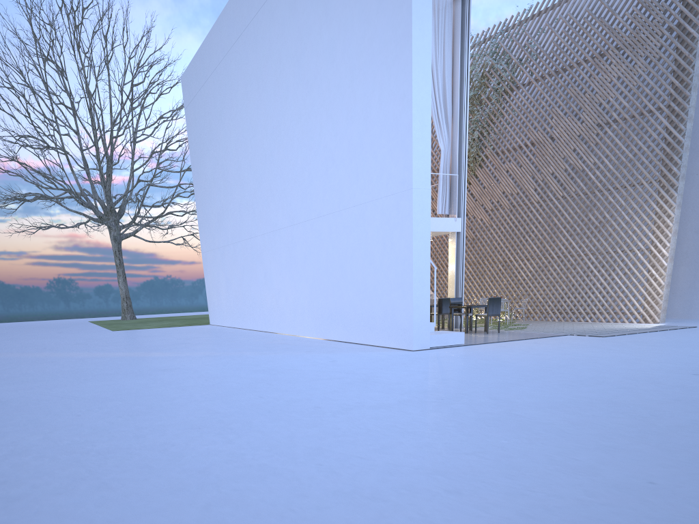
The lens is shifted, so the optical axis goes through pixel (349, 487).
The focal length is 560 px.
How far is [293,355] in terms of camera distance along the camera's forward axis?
5.42 metres

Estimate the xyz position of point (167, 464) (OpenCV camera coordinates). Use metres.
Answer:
(-0.67, -0.08, 2.07)

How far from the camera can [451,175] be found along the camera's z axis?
722cm

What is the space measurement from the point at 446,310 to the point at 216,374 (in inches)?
163

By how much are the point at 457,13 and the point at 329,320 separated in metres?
3.86

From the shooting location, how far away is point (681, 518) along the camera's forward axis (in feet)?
4.68

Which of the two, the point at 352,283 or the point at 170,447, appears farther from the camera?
the point at 352,283

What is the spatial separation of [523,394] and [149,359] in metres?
3.97

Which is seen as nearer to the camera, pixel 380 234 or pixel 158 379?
pixel 158 379

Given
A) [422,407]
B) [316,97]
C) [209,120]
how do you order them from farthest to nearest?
1. [209,120]
2. [316,97]
3. [422,407]

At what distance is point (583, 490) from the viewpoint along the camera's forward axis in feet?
5.39

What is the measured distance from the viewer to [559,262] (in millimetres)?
8171

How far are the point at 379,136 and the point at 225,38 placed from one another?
4.74 metres

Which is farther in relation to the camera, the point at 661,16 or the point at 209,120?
the point at 209,120

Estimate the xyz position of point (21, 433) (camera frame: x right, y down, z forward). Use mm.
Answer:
(-1562, -258, 2675)

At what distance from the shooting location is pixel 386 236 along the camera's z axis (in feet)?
17.6

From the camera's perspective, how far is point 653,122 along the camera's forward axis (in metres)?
6.74

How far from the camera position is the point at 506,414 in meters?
2.64

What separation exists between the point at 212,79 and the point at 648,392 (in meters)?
9.10

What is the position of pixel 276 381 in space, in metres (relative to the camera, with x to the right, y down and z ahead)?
(-0.51, -0.74, 3.90)

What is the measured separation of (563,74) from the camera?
7.52 metres

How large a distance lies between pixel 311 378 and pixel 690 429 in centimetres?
244

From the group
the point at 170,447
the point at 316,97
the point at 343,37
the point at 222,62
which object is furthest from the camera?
the point at 222,62
